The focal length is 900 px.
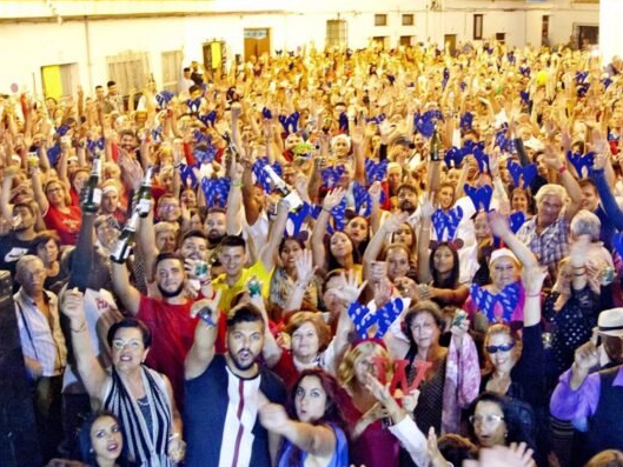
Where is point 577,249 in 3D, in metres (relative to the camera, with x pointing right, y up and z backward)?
(1.37, -0.09, -4.49)

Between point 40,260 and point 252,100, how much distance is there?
25.2 feet

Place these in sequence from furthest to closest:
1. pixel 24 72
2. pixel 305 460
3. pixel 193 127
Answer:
pixel 24 72 → pixel 193 127 → pixel 305 460

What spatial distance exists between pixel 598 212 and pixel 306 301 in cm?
212

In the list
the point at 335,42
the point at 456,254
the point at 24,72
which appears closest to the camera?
the point at 456,254

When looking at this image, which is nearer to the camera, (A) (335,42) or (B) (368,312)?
(B) (368,312)

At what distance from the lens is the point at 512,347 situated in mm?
3926

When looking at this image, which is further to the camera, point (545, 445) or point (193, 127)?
point (193, 127)

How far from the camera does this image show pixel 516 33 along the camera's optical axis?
3734 centimetres

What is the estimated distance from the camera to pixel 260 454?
3.63m

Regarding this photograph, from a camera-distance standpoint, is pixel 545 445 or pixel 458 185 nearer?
pixel 545 445

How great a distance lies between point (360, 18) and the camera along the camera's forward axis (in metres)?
31.1

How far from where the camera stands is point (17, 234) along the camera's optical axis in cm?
544

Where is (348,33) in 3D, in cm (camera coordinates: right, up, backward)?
(126, 685, -3063)

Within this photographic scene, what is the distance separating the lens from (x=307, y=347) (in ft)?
12.9

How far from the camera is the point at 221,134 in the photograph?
9091mm

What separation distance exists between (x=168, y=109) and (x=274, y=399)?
6.82 metres

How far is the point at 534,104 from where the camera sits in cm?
1109

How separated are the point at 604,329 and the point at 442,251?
56.8 inches

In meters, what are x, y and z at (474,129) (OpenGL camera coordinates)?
(1.66, 1.06, -9.02)

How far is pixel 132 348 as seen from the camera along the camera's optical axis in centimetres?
368

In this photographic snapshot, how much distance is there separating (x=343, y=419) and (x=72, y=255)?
1.99 m

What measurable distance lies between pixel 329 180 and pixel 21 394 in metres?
4.58
